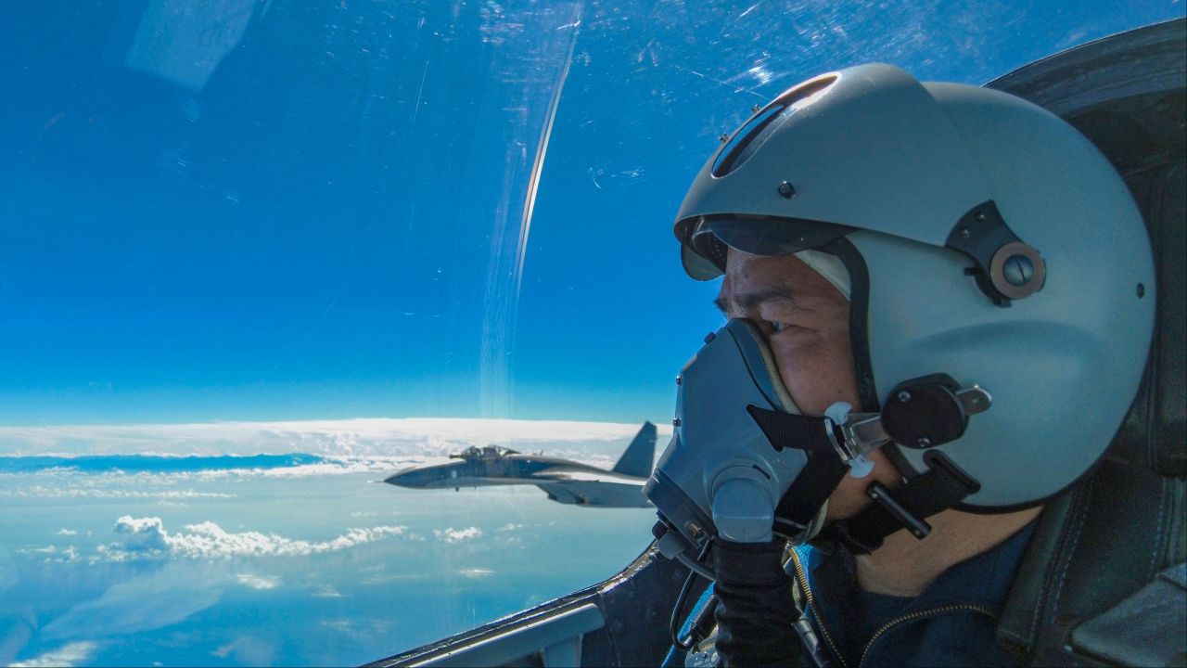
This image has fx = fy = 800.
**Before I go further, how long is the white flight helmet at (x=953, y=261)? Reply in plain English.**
I'd put the white flight helmet at (x=953, y=261) at 11.0 inches.

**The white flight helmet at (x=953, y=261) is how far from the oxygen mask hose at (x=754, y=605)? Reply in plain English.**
Somewhere around 9.2 inches.

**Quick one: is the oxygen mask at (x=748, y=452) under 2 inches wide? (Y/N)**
N

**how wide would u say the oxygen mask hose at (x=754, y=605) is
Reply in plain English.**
Something like 1.9 inches.

